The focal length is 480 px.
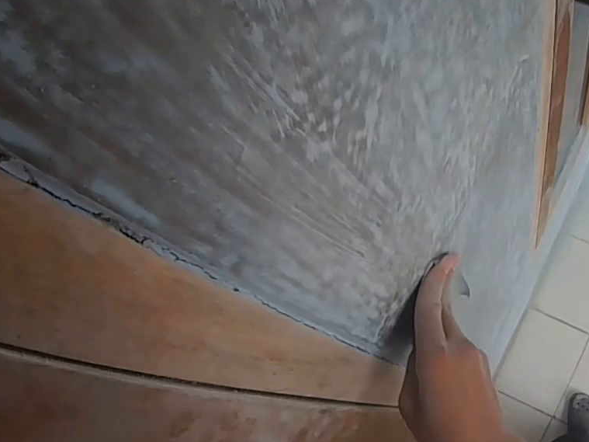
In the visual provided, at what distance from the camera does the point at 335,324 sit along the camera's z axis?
283 millimetres

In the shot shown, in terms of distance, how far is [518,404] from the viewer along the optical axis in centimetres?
133.3

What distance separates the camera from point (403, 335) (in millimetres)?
387

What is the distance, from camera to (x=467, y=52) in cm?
27.1

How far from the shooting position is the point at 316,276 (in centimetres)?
23.9

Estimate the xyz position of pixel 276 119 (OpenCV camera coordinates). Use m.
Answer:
(-0.008, -0.036, 0.170)

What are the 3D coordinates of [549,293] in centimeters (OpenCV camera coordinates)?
(84.2, 23.0, 141.6)

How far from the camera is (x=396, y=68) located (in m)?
0.216

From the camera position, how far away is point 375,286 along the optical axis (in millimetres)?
304

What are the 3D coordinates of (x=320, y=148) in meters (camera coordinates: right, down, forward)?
(0.010, -0.030, 0.199)

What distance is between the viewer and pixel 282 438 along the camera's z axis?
0.906 feet

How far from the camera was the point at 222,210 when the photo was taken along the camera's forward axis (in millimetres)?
168
